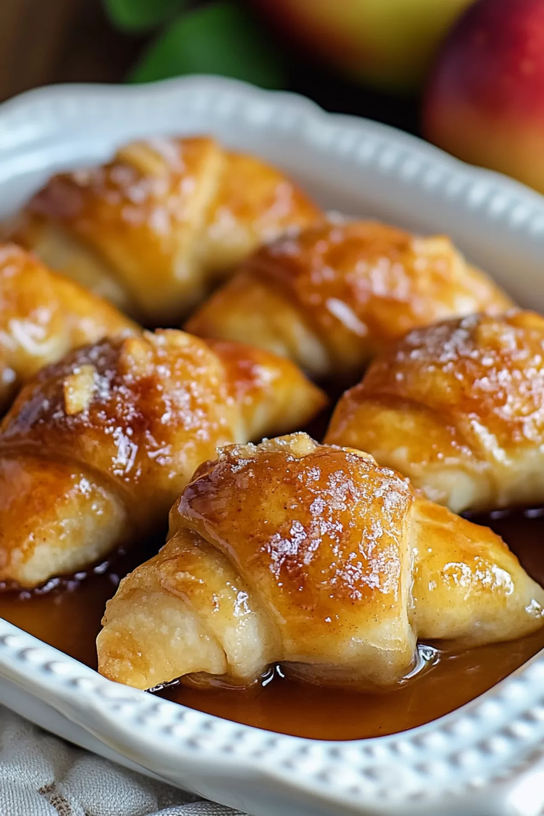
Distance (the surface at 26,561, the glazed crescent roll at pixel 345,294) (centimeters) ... 12.7
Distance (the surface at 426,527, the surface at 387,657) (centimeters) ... 3.5
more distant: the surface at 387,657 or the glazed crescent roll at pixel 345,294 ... glazed crescent roll at pixel 345,294
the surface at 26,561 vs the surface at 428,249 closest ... surface at 26,561
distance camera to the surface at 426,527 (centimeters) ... 37.2
